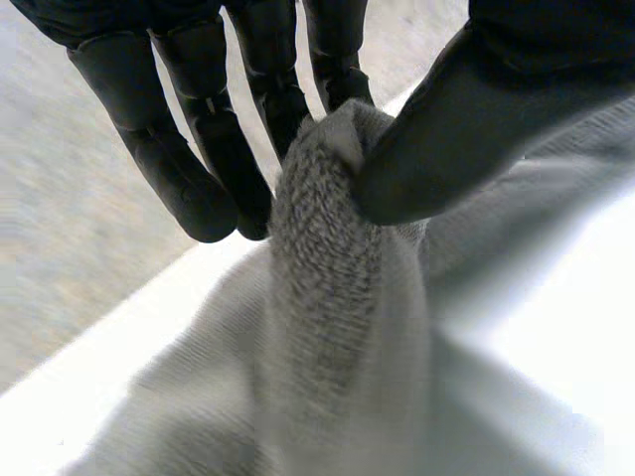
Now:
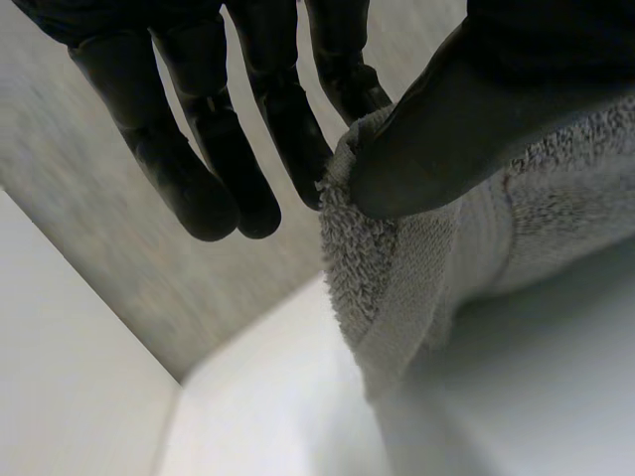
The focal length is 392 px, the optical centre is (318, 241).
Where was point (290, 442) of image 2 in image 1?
out of view
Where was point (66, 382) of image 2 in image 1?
out of view
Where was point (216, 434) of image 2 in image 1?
out of view
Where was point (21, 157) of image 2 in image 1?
out of view
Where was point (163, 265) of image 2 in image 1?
out of view
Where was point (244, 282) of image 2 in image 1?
[1, 330]
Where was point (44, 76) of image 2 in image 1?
out of view
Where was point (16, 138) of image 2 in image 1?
out of view
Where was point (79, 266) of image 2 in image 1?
out of view
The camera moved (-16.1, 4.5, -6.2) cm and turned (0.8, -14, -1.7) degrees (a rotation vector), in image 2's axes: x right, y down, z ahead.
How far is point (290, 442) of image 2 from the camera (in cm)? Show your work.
Same point in image 1: out of view, so can't triangulate
Depth by eye ~ 33.9 cm
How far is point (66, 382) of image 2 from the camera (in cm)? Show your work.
Same point in image 1: out of view, so can't triangulate
Depth by eye ~ 43.7 cm
